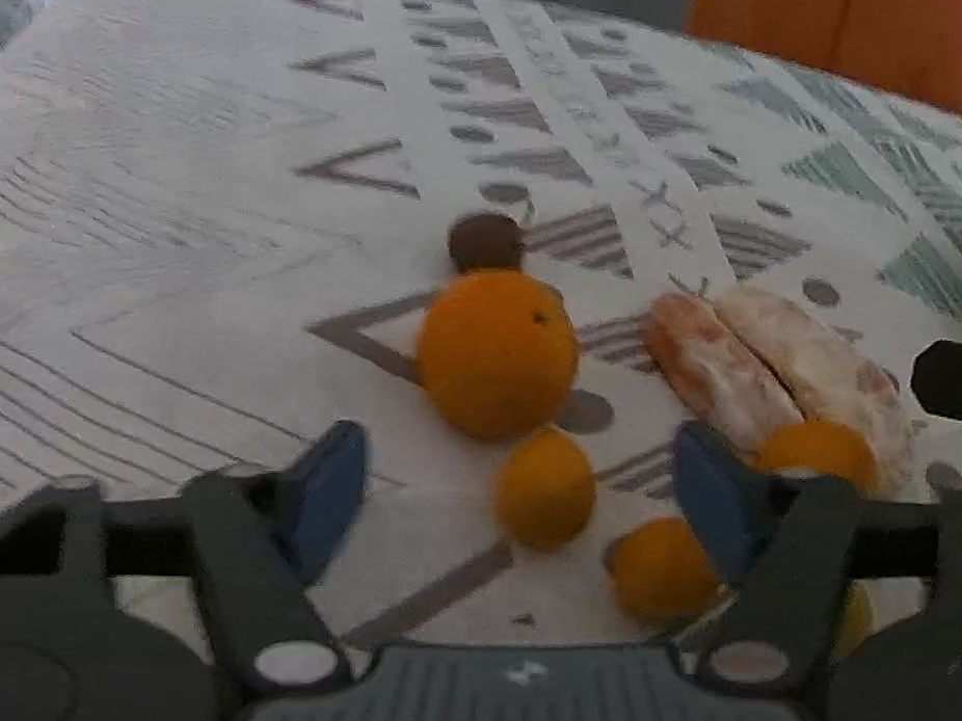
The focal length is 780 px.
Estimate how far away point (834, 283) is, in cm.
30.6
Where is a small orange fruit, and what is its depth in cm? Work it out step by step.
Position in the image: (545, 485)
Opposite edges: (505, 462), (587, 520)
Apparent size = √((587 − 505)² + (520 − 462)²) = 100 px
Real size ≈ 2.3 cm
Depth = focal length × real size / apparent size = 780 × 2.3 / 100 = 17.9 cm
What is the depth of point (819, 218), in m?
0.34
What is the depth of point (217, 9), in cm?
35.7
